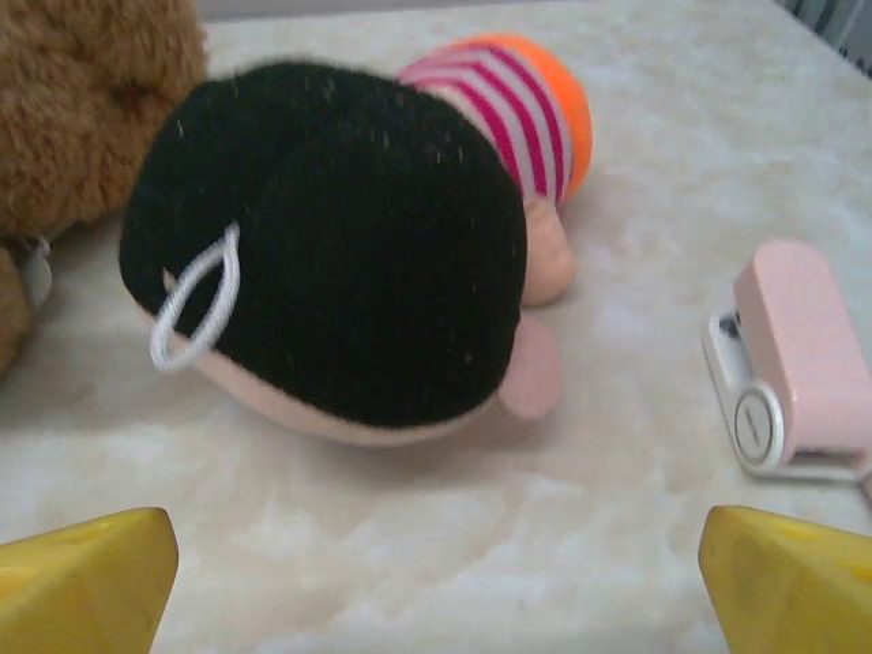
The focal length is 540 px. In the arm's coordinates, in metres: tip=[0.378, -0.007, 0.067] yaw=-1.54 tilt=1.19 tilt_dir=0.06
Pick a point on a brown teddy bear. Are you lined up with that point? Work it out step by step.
Brown teddy bear: at (82, 111)
Spot straight below the gripper: (453, 623)
Error right in the picture ≈ -0.134 m
Error up in the picture ≈ 0.160 m
Picture right, in the arm's axes = (cos(yaw), sin(yaw)) = (cos(-1.54), sin(-1.54)) = (0.031, -1.000)
Picture up, in the arm's axes = (-sin(yaw), cos(yaw)) = (1.000, 0.031)
Move = error right · picture right + error up · picture up = -0.134 · (0.031, -1.000) + 0.160 · (1.000, 0.031) = (0.156, 0.139) m
New position = tip + move = (0.378, -0.007) + (0.156, 0.139) = (0.534, 0.132) m
Length of the move = √(0.156² + 0.139²) = 0.209 m
Lined up (within 0.02 m)? 0.209 ≥ 0.02, so no
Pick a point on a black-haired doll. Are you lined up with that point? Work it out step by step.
Black-haired doll: at (342, 245)
Spot straight below the gripper: (453, 623)
Error right in the picture ≈ -0.018 m
Error up in the picture ≈ 0.046 m
Picture right, in the arm's axes = (cos(yaw), sin(yaw)) = (cos(-1.54), sin(-1.54)) = (0.031, -1.000)
Picture up, in the arm's axes = (-sin(yaw), cos(yaw)) = (1.000, 0.031)
Move = error right · picture right + error up · picture up = -0.018 · (0.031, -1.000) + 0.046 · (1.000, 0.031) = (0.045, 0.019) m
New position = tip + move = (0.378, -0.007) + (0.045, 0.019) = (0.423, 0.012) m
Length of the move = √(0.045² + 0.019²) = 0.049 m
Lined up (within 0.02 m)? 0.049 ≥ 0.02, so no
